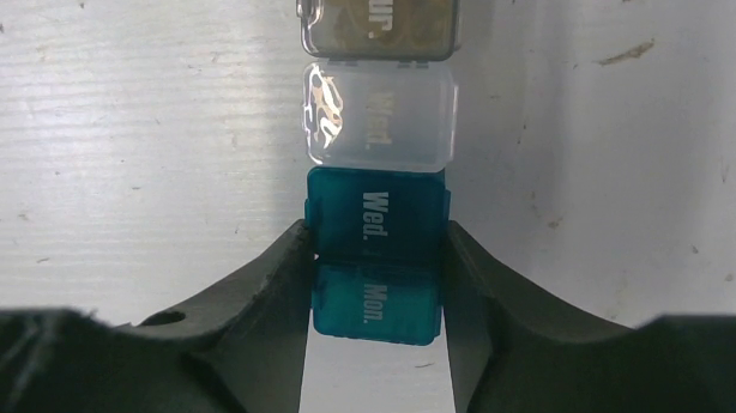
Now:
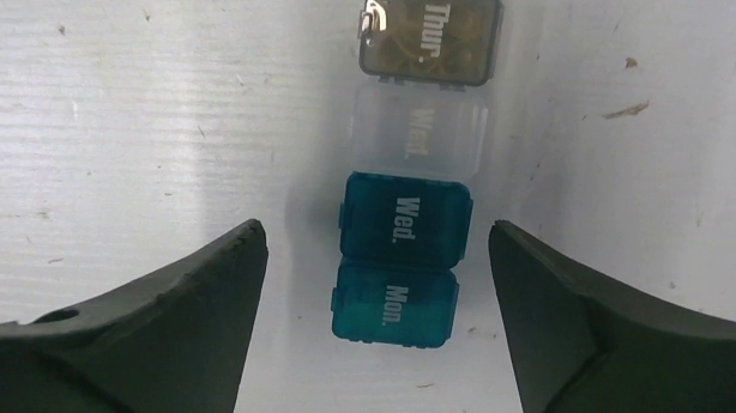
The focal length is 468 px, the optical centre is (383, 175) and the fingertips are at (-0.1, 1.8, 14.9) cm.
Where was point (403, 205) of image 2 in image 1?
[371, 200]
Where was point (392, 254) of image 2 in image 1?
[366, 251]
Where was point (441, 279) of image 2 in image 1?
[421, 275]
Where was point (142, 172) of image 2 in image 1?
[107, 168]
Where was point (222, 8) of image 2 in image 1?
out of view
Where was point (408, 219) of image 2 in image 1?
[377, 215]
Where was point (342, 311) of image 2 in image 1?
[321, 309]
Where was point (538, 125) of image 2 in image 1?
[521, 80]
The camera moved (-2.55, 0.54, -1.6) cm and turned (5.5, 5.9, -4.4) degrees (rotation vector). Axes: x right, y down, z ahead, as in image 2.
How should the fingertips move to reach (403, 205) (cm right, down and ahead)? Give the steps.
In image 1: (371, 200)
Lens distortion: small
Without the rotation = (371, 200) rotated by (-5.5, -5.9, 4.4) degrees = (318, 243)
Disparity in x = 318 - 403 = -85 px
Pixels from centre = 318 - 383 = -65 px
Depth = (focal length * move right - pixels from centre * move ahead) / disparity = (468 * (-2.55) - (-65) * (-1.6)) / (-85) = (-1193.4 - 104) / (-85) = -1297.4 / (-85) = 15.3 cm
Right of the camera = (x - centre x) * depth / focal length = (403 - 383) * 15.3 / 468 = 0.7 cm
Down from the camera = (y - centre y) * depth / focal length = (205 - 175) * 15.3 / 468 = 1.0 cm
From the fingertips = (right, down, depth) - fingertips = (0.7, 1.0, 15.3) - (-0.1, 1.8, 14.9) = (0.8, -0.8, 0.4) cm
If I closed now, would that point be between the fingertips? maybe
